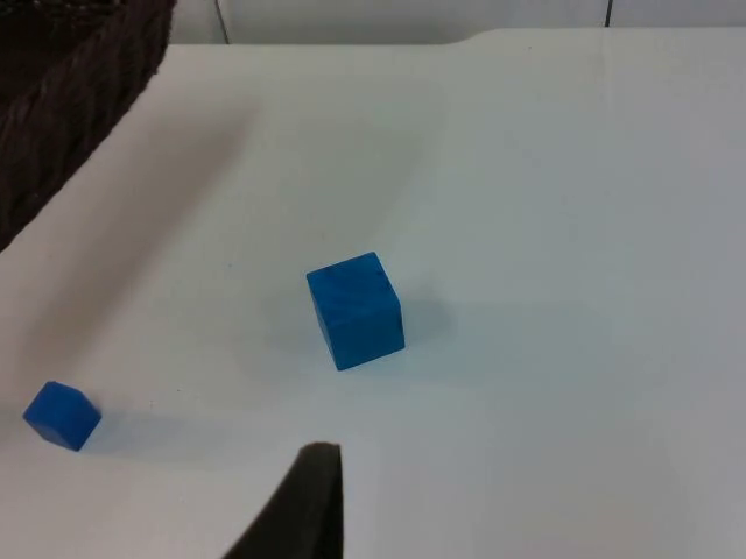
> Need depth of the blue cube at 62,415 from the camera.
437 mm
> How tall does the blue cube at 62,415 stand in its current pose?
31 mm
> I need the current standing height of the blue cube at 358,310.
50 mm
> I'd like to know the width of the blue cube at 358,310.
52 mm
